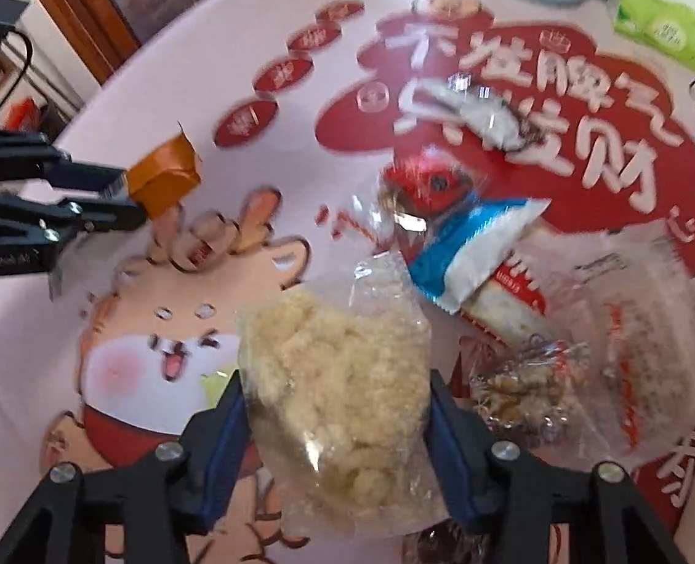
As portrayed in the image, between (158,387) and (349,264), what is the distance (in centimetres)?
13.6

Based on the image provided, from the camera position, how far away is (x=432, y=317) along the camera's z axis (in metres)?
0.191

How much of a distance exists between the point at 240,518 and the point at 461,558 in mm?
112

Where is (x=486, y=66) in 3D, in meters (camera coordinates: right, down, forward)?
(0.120, -0.183, 0.268)

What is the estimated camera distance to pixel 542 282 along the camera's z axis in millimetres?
156

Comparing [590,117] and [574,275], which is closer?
[574,275]

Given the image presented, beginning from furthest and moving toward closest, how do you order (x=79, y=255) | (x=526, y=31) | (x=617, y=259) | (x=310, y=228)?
1. (x=526, y=31)
2. (x=79, y=255)
3. (x=310, y=228)
4. (x=617, y=259)

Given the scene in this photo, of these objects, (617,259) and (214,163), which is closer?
(617,259)

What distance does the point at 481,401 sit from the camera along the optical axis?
0.149 meters

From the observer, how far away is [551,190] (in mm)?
209

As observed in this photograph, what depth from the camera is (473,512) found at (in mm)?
61

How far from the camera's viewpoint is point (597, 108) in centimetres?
23.2

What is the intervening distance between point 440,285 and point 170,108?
321mm

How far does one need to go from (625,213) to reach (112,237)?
374mm

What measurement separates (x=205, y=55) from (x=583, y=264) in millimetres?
428

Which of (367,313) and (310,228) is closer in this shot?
(367,313)

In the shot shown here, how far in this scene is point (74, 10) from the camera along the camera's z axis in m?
0.647

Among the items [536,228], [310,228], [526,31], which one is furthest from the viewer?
[526,31]

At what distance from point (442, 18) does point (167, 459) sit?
0.419 m

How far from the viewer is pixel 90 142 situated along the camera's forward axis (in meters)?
0.336

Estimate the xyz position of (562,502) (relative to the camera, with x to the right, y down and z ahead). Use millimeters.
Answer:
(47, 47, 61)

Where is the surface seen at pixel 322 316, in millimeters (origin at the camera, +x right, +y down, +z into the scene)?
(-8, 11, 120)

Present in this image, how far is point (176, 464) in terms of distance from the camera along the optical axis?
2.67 inches
